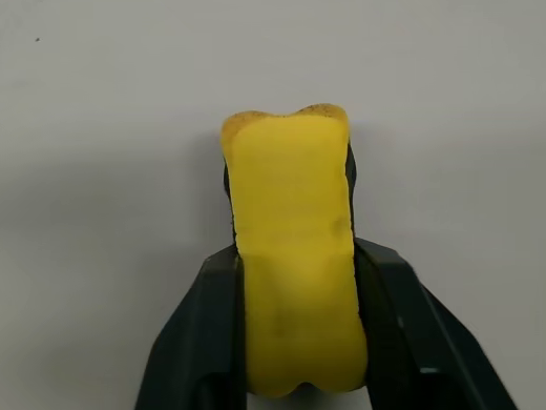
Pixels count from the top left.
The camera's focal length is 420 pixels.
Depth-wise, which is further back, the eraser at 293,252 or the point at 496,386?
The eraser at 293,252.
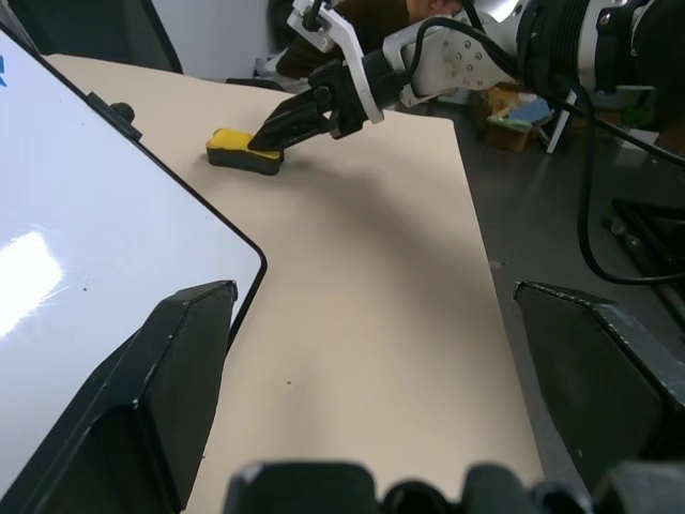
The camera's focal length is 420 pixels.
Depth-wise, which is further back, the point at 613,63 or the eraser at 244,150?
The eraser at 244,150.
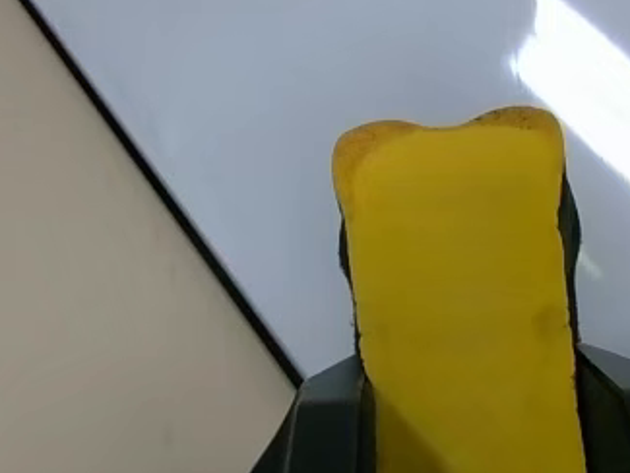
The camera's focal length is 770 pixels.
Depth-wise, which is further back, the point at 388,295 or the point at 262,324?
The point at 262,324.
